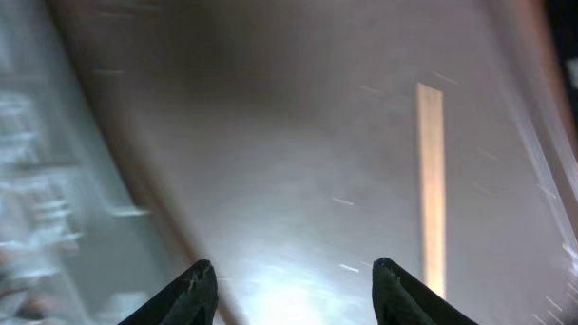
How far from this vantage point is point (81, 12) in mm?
198

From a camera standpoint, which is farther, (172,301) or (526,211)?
(526,211)

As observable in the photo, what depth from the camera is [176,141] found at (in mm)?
212

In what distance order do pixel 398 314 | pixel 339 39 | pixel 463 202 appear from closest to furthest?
pixel 398 314 → pixel 339 39 → pixel 463 202

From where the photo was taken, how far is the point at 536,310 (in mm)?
263

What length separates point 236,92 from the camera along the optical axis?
21.7 centimetres

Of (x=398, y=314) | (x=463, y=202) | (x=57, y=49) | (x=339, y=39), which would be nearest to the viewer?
(x=398, y=314)

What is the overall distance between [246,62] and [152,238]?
137 mm

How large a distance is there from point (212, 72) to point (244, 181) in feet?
0.259

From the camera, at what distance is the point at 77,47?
198mm

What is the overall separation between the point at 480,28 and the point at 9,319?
392 millimetres

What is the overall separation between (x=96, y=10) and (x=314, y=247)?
0.718ft

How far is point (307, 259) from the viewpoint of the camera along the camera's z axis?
0.231m

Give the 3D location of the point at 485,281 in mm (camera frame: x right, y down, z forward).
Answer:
(165, 100, 255)

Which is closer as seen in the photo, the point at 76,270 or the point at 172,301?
the point at 172,301

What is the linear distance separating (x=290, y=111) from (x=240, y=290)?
0.443 ft

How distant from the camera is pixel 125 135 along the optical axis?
0.677ft

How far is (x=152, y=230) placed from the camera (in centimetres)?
21.0

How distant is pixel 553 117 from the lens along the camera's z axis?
9.99 inches

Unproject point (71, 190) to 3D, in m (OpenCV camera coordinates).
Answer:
(-0.140, 0.018, 0.197)

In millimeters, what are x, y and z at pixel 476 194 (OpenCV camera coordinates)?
(153, 26, 249)

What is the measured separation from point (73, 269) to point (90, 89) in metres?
0.118

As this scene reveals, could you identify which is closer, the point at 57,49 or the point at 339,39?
the point at 57,49
